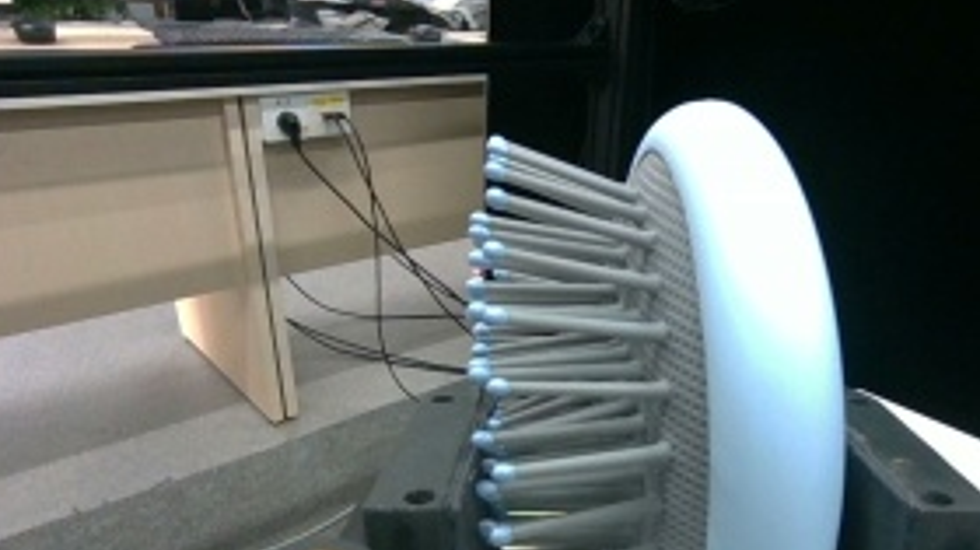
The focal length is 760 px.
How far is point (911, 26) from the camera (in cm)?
97.4
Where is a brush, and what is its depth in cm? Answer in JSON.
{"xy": [656, 362], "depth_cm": 9.2}
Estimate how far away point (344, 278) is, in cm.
234.0
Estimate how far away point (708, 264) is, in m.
0.08
